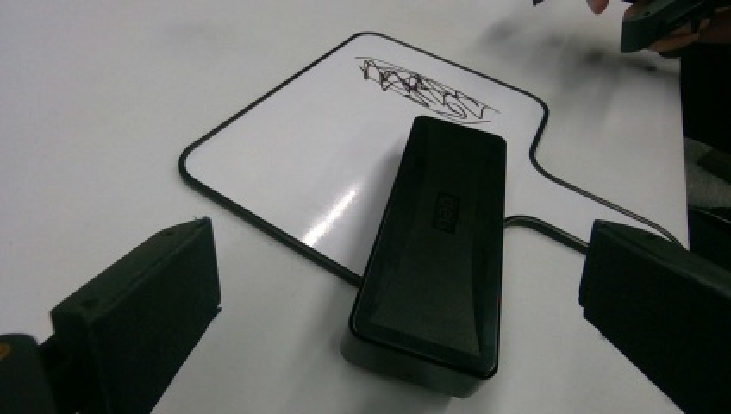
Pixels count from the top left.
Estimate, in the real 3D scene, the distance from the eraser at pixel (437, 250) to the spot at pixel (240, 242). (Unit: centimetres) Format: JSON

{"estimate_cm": 8.6}

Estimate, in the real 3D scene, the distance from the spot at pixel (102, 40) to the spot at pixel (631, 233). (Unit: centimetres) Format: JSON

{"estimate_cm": 32.6}

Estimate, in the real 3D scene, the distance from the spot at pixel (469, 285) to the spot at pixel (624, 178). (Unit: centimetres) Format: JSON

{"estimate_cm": 16.7}

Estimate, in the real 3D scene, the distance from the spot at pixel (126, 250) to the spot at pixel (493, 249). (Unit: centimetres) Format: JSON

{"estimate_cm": 15.1}

